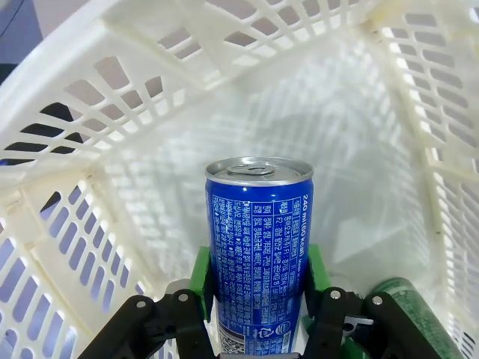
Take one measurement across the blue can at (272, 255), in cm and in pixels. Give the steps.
Actual size ~ 4.5 cm
Edges: (211, 256), (308, 255)
Size in the image = sqrt((308 - 211)**2 + (256 - 255)**2) = 97 px
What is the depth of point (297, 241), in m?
0.11
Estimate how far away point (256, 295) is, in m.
0.11
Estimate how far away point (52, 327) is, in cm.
9.8
